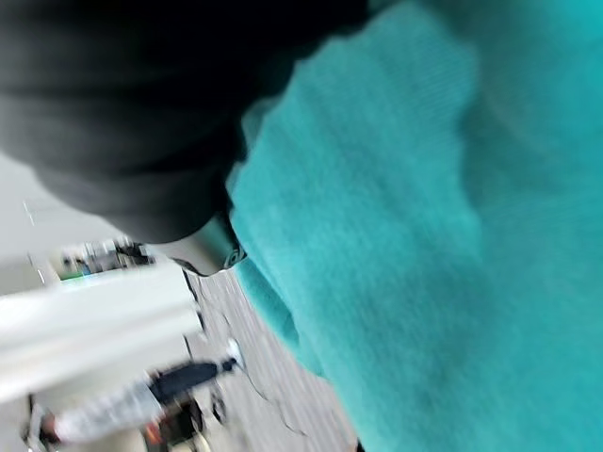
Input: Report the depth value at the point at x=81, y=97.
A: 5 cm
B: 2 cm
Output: A
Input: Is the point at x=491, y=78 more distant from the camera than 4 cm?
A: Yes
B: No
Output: A
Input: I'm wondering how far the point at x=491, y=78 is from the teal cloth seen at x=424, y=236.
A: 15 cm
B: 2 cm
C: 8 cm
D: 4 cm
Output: D
